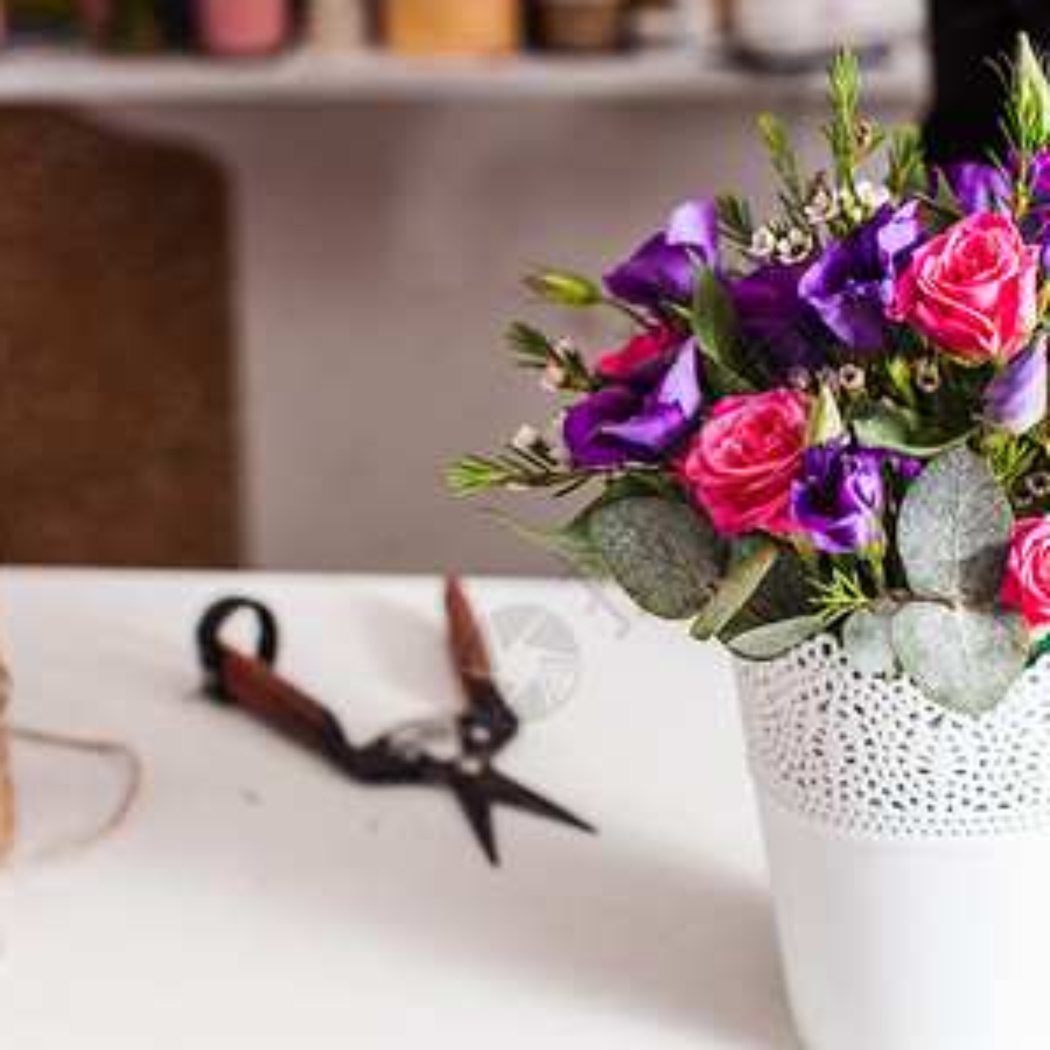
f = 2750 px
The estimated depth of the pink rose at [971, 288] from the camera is 83.4cm.
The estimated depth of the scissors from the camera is 118.5cm.
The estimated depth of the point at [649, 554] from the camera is 90.3cm.
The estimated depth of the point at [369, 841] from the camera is 112.7cm.
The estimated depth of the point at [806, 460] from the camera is 84.9cm.
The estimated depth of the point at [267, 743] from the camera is 120.2cm.
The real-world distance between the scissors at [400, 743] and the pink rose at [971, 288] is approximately 44.0cm.
